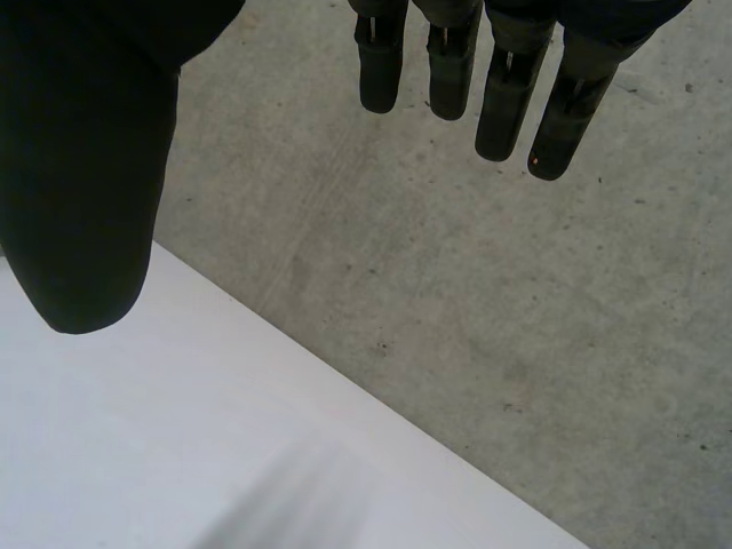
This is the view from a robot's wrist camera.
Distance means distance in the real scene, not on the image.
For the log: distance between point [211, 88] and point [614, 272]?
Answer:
The direct distance between point [211, 88] and point [614, 272] works out to 27.3 inches.
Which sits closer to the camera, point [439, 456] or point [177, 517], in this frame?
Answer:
In this photo, of point [439, 456] and point [177, 517], the one closer to the camera is point [177, 517].
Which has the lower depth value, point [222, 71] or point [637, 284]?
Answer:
Of point [637, 284] and point [222, 71], the one nearer the lens is point [637, 284].
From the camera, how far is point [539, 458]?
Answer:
The range from the camera to point [539, 458] is 25.8 inches.
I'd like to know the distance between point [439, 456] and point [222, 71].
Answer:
Measured in 3D, the distance from point [439, 456] to point [222, 71] is 27.7 inches.
